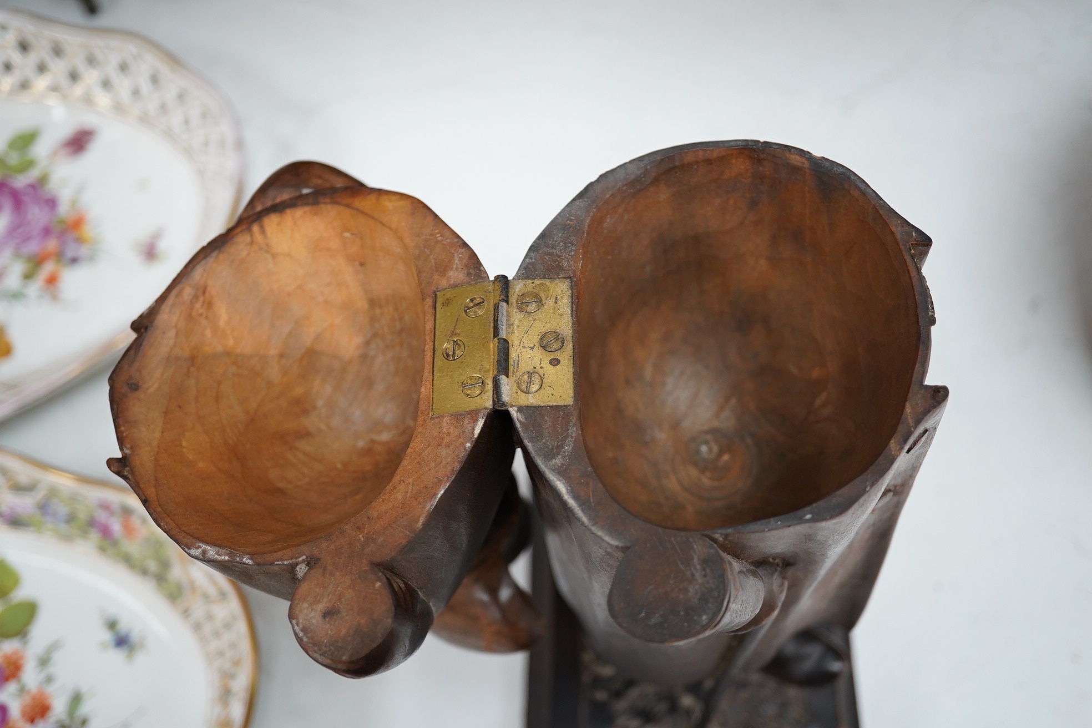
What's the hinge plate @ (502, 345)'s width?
3.0 cm wide.
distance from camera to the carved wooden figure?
Somewhere near 36.2 cm.
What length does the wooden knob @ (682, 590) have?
around 3.1 cm
